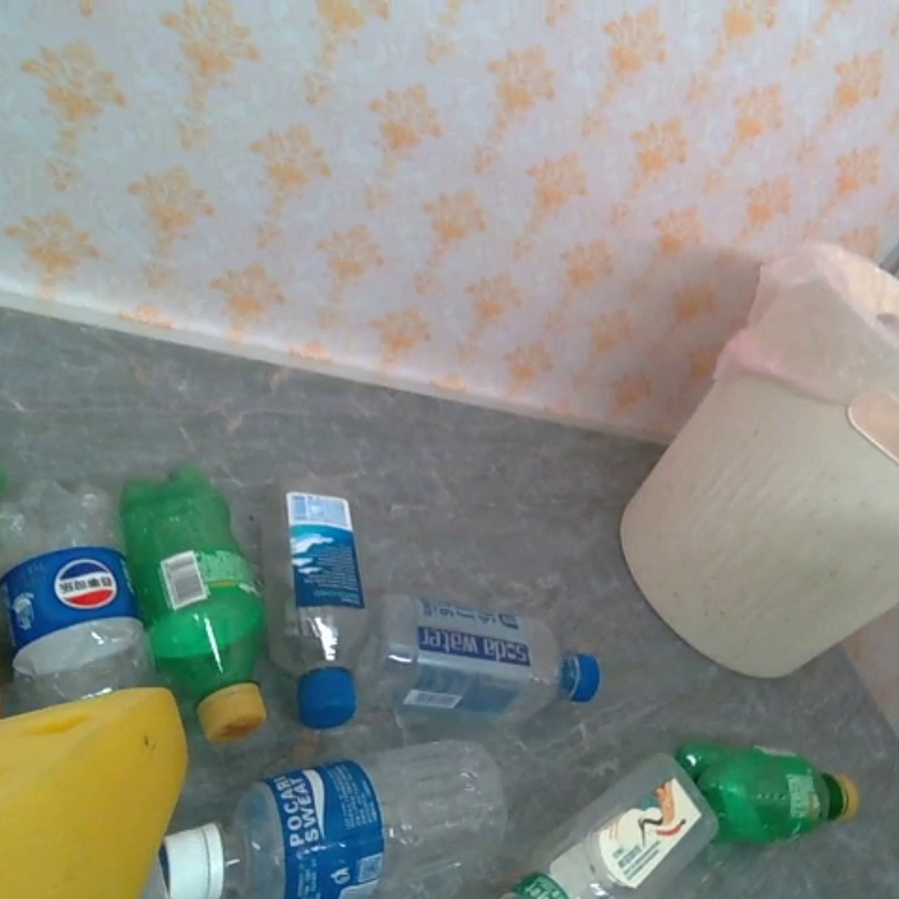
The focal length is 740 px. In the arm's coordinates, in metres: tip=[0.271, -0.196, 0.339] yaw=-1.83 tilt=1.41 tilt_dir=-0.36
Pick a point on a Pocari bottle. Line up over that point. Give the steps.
Pocari bottle: at (347, 828)
Going straight down, the gripper lands: below the picture
Offset right in the picture: about 0.049 m
Offset up in the picture: about 0.106 m
Picture right, in the arm's axes = (cos(yaw), sin(yaw)) = (cos(-1.83), sin(-1.83)) = (-0.256, -0.967)
Picture up, in the arm's axes = (-sin(yaw), cos(yaw)) = (0.967, -0.256)
Move = offset right * picture right + offset up * picture up = 0.049 * (-0.256, -0.967) + 0.106 * (0.967, -0.256) = (0.090, -0.075) m
Goal = tip + move = (0.271, -0.196) + (0.090, -0.075) = (0.361, -0.271) m
Distance to move = sqrt(0.090^2 + (-0.075)^2) = 0.117 m
Lined up to begin with (within 0.02 m)? 0.117 >= 0.02, so no
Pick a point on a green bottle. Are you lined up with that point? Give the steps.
Green bottle: at (190, 570)
Going straight down, the gripper lands: below the picture
Offset right in the picture: about -0.060 m
Offset up in the picture: about 0.216 m
Picture right, in the arm's axes = (cos(yaw), sin(yaw)) = (cos(-1.83), sin(-1.83)) = (-0.256, -0.967)
Picture up, in the arm's axes = (-sin(yaw), cos(yaw)) = (0.967, -0.256)
Move = offset right * picture right + offset up * picture up = -0.060 * (-0.256, -0.967) + 0.216 * (0.967, -0.256) = (0.224, 0.003) m
Goal = tip + move = (0.271, -0.196) + (0.224, 0.003) = (0.495, -0.193) m
Distance to move = sqrt(0.224^2 + 0.003^2) = 0.224 m
Lined up (within 0.02 m)? 0.224 >= 0.02, so no
